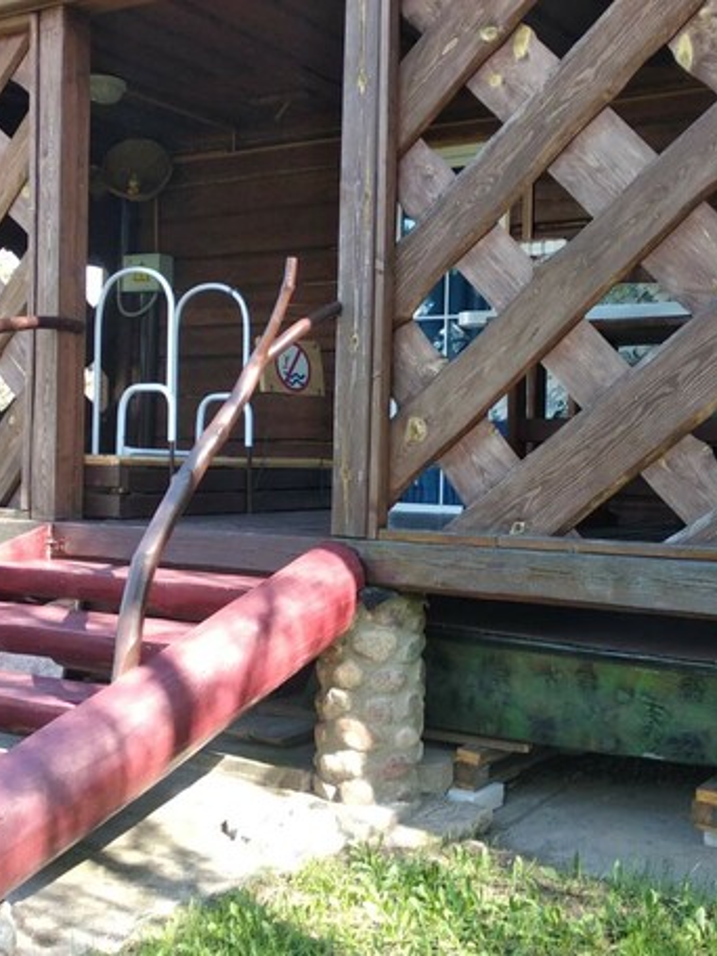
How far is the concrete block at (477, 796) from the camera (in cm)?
403.5
